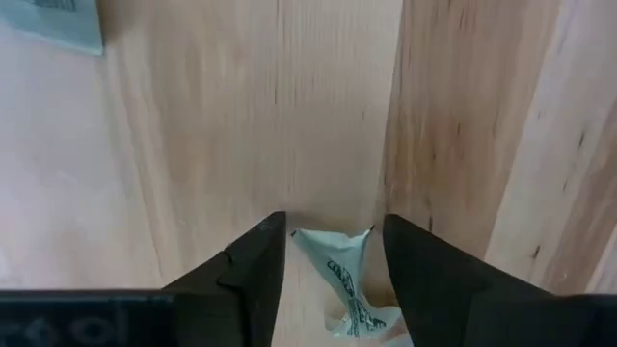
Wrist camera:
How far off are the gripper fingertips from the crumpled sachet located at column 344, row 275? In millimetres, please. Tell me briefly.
Close to 17 mm.
